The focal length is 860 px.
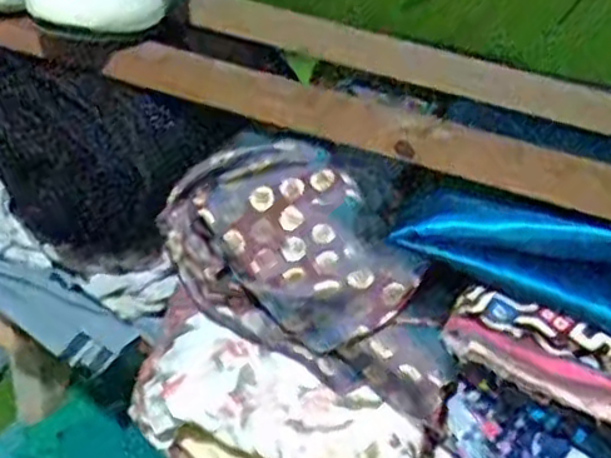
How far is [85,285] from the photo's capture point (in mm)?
718

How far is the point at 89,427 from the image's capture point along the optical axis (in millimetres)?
930

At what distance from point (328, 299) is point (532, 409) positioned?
16.0 cm

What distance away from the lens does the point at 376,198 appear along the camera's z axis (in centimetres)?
60.0

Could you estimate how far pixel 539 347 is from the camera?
0.579m

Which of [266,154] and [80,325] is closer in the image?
[266,154]

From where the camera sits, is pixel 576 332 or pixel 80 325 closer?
pixel 576 332

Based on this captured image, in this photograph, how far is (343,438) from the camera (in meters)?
0.593

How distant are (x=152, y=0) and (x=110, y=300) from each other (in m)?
0.245

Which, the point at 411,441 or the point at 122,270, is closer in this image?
the point at 411,441

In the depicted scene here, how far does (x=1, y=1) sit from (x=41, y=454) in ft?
1.666

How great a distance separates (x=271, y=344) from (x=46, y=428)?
0.431 meters

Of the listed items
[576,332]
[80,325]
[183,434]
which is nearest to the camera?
[576,332]

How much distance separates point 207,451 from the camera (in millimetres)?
641

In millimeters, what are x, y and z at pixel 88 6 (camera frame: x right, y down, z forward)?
(-142, -146, 571)

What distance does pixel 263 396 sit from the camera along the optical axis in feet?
1.960

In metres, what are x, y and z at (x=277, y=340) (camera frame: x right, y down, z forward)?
(-0.020, 0.079, 0.608)

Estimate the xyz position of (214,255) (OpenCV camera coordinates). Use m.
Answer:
(-0.062, 0.018, 0.590)

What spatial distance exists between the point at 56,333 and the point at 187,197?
0.737 feet

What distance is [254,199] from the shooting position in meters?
0.583

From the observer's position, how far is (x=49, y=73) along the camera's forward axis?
2.120 feet

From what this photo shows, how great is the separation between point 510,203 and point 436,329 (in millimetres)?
101

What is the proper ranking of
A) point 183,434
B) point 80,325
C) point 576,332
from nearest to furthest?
1. point 576,332
2. point 183,434
3. point 80,325
